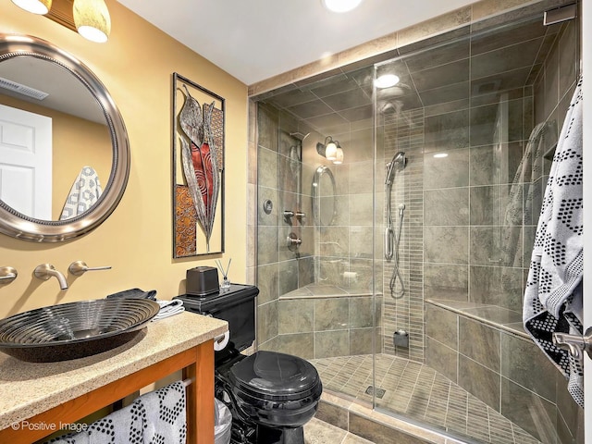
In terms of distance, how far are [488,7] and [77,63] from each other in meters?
2.05

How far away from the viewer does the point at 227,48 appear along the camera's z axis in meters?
1.83

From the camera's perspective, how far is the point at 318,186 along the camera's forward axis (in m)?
3.08

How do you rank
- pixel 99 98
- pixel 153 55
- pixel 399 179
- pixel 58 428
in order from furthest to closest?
pixel 399 179 > pixel 153 55 > pixel 99 98 > pixel 58 428

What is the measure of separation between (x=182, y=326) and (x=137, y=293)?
48 cm

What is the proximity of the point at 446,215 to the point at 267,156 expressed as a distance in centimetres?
165

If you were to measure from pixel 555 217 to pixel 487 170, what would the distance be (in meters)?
1.59

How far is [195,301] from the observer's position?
1.61 metres

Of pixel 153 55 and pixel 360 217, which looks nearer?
pixel 153 55

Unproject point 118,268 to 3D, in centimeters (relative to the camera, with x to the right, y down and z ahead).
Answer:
(-91, 24, 144)

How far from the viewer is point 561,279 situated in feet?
2.43

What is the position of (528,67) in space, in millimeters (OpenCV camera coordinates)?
(1517, -1010, 1834)

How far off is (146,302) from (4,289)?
523 mm

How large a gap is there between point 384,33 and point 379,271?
1792 millimetres

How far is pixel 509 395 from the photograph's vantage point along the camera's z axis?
1.76 metres

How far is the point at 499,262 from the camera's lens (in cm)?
189

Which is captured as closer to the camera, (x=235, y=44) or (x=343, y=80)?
(x=235, y=44)

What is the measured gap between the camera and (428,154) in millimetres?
2545

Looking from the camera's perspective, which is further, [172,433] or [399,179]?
[399,179]

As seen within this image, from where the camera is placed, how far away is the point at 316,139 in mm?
2963

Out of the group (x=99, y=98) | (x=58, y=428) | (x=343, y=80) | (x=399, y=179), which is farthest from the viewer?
(x=399, y=179)

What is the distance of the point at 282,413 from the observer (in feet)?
4.19

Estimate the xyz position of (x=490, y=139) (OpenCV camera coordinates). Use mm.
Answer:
(1463, -622, 2113)
